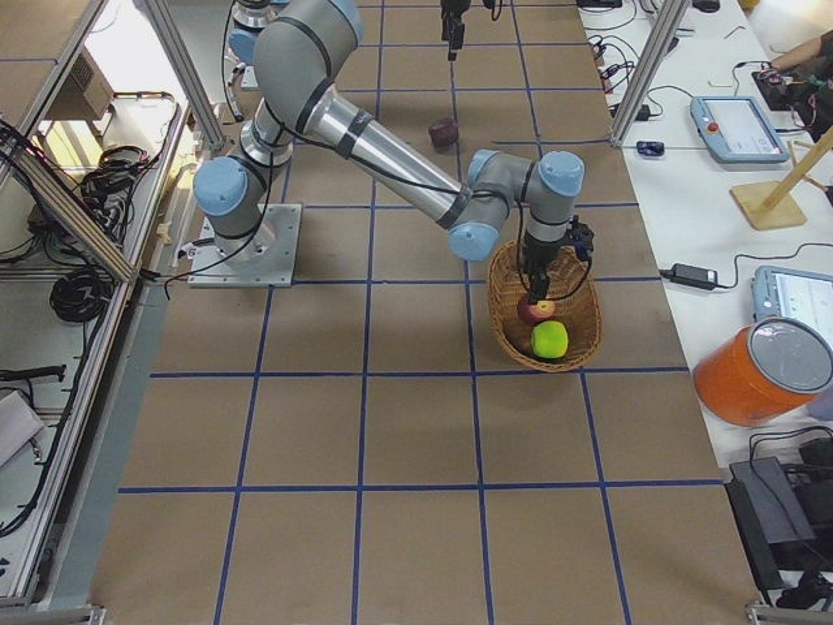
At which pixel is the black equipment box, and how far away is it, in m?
(784, 513), 0.901 m
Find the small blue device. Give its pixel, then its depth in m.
(643, 147), 1.495 m
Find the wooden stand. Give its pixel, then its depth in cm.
(767, 205), 136.9 cm
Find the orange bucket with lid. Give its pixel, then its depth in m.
(767, 369), 0.922 m
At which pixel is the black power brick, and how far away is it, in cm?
(680, 272), 126.4 cm
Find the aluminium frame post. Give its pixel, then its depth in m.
(667, 27), 1.101 m
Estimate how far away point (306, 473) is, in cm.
96.1
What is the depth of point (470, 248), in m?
0.781
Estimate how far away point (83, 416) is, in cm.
170.4
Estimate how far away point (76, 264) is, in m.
1.962
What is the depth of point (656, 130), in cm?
155.8
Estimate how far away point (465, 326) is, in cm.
112.1
